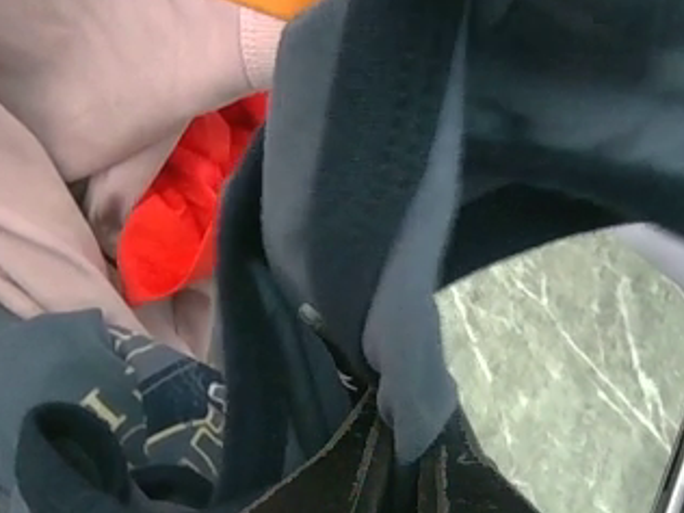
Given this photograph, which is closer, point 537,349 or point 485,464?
point 485,464

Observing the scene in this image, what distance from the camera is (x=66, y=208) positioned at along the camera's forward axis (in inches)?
14.67

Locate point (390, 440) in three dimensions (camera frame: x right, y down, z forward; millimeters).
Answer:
(7, 25, 112)

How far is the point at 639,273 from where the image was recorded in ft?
2.13

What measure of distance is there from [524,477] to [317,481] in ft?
1.47

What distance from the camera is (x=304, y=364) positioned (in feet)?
0.49

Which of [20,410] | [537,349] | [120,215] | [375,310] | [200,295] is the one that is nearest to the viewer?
[375,310]

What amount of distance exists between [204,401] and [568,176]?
0.23m

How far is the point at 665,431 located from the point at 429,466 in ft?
1.74

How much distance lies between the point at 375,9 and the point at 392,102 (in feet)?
0.04

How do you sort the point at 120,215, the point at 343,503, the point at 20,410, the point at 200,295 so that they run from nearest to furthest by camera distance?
1. the point at 343,503
2. the point at 20,410
3. the point at 120,215
4. the point at 200,295

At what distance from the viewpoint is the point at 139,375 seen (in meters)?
0.33

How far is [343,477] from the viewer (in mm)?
98

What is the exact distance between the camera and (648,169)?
11.3 centimetres

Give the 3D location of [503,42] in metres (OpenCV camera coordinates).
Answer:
(0.020, -0.027, 0.106)

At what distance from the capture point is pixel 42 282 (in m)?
0.35

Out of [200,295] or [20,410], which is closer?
[20,410]

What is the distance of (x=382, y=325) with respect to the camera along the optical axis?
117 millimetres

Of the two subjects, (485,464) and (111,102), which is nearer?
(485,464)

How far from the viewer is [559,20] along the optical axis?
0.10m

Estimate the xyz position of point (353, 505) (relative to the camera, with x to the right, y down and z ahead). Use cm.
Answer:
(0.1, 2.6, 8.9)

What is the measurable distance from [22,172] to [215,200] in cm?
7.7

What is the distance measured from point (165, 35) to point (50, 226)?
9.8 centimetres
